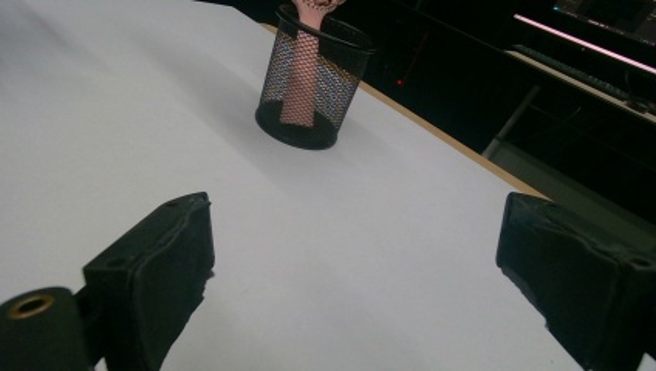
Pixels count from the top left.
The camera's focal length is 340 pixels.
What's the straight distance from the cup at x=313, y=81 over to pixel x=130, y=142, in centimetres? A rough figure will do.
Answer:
14 centimetres
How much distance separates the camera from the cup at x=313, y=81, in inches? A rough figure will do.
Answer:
11 inches
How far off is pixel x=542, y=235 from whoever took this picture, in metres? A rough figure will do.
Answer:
0.08 metres
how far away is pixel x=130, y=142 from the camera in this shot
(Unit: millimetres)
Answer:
231 millimetres
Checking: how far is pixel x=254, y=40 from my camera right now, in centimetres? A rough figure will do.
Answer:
51 centimetres
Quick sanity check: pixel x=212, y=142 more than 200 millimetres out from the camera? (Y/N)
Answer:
Y
